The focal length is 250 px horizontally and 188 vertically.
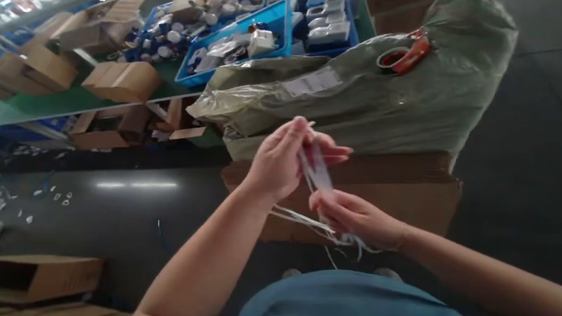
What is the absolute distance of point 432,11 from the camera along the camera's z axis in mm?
835

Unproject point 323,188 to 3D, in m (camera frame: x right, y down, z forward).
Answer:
(0.055, 0.055, 0.356)

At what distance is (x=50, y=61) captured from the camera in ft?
4.963

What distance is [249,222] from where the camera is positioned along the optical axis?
0.308 metres

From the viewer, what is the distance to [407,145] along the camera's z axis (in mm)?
1035

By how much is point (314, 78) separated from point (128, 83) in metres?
0.908

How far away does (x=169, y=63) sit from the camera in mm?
1388

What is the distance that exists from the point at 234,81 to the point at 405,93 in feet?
2.028

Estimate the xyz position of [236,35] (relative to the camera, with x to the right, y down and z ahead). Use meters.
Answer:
(-0.202, -0.735, 1.118)

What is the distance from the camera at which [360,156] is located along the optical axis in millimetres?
1136

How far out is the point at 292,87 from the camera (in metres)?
0.912

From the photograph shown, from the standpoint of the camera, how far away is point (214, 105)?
792 mm

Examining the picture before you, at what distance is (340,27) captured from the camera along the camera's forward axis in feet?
3.394

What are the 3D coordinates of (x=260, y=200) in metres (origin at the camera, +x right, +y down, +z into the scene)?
(-0.025, 0.067, 0.304)

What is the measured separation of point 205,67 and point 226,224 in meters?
1.097
